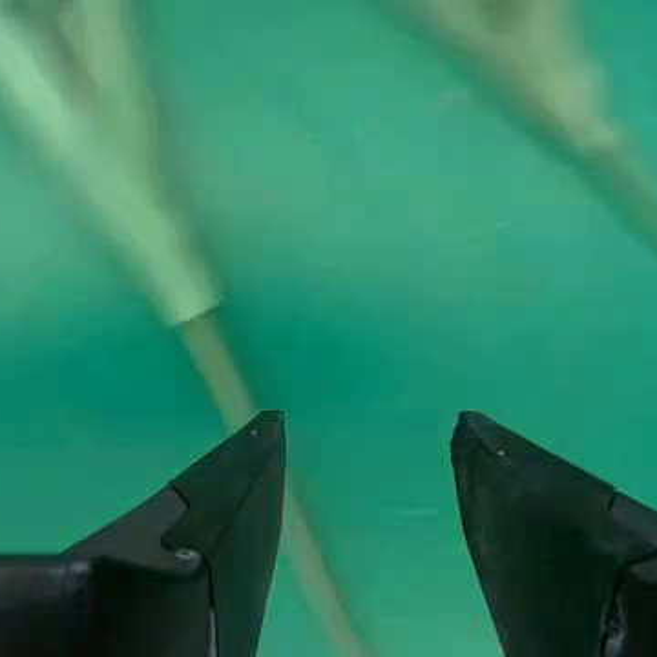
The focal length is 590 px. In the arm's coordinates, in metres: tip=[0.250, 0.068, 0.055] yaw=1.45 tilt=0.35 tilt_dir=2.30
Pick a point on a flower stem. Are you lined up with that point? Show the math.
Flower stem: at (225, 375)
Going straight down, the gripper lands at: (276, 376)
Gap right in the image: about -0.015 m
Gap up in the image: about 0.000 m
Image right, in the arm's axes = (cos(yaw), sin(yaw)) = (cos(1.45), sin(1.45)) = (0.121, 0.993)
Image up, in the arm's axes = (-sin(yaw), cos(yaw)) = (-0.993, 0.121)
Move = gap right * image right + gap up * image up = -0.015 * (0.121, 0.993) + 0.000 * (-0.993, 0.121) = (-0.002, -0.015) m
Goal = tip + move = (0.250, 0.068) + (-0.002, -0.015) = (0.248, 0.053) m
Distance to move = sqrt((-0.002)^2 + (-0.015)^2) = 0.015 m
Lined up (within 0.02 m)? 0.015 < 0.02, so yes
